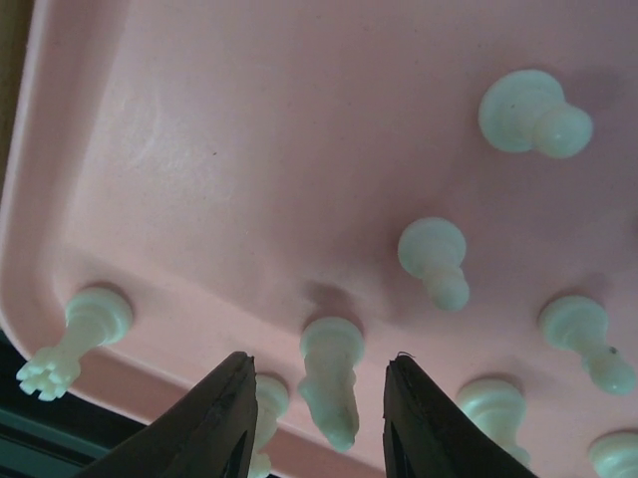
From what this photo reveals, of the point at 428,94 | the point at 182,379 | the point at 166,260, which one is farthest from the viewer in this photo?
the point at 182,379

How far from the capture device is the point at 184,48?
0.079 meters

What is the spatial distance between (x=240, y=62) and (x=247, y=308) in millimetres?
63

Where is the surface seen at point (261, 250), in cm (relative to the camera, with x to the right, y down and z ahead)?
(-1.5, 0.3, 10.0)

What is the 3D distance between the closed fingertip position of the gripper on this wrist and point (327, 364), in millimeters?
4

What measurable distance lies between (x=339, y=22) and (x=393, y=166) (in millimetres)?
31

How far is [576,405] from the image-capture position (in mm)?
119

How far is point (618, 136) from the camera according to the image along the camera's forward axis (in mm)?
82

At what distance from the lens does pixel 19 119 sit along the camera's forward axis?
0.076 metres

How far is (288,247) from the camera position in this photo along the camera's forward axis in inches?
3.91

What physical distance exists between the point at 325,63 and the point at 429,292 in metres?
0.052

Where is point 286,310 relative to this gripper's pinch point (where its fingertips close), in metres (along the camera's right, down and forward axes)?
(-0.010, -0.014, 0.014)

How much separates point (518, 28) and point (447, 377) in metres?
0.093

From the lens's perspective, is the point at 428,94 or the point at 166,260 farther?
the point at 166,260

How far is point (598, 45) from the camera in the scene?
0.074 metres

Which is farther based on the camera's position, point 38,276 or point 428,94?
point 38,276

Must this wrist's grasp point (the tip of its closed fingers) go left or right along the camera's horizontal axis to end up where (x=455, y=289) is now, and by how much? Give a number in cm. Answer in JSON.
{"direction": "right", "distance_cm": 2.6}

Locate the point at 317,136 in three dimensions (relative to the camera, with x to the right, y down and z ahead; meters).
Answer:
(0.000, -0.022, 0.086)

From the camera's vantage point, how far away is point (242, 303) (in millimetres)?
109

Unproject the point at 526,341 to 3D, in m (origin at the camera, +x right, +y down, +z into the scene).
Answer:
(0.058, 0.029, 0.109)

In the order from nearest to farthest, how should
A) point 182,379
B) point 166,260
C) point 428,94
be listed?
point 428,94
point 166,260
point 182,379

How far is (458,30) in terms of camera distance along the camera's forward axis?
0.074 meters

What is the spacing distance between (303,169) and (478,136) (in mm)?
39

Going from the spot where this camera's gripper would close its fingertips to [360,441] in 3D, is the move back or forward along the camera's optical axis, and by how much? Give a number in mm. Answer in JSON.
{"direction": "forward", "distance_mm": 38}

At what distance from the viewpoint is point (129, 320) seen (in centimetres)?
11.1

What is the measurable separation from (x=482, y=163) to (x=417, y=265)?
0.027 metres

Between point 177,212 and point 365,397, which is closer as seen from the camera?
point 177,212
